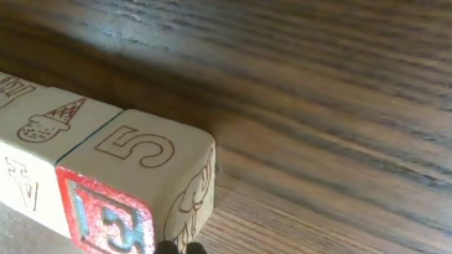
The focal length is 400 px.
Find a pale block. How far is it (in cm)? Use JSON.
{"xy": [136, 176], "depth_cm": 9.8}
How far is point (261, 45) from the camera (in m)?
0.090
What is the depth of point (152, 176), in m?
0.097
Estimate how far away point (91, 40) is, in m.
0.117
